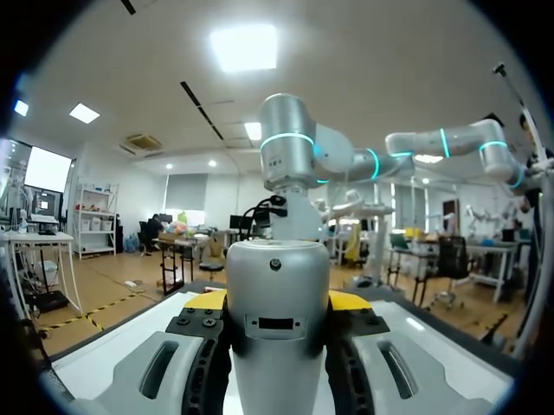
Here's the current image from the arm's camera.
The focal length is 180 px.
**Question:** Tell me how far into the scene pixel (393, 119) sits, measured from the camera.
**Answer:** 2.20 metres.

**Question:** Is pixel (299, 118) nearer to the camera than pixel (399, 245), or the other way round?
**Answer:** Pixel (299, 118).

**Question:** What depth does the camera see pixel (227, 220) at?
**Answer:** 5.05 metres.

**Question:** Camera-wise, pixel (246, 199) or pixel (277, 130), which is closer?
**Answer:** Pixel (277, 130).

**Question:** Looking at this photo, what's the depth of pixel (202, 169)?
**Answer:** 4.73 metres.

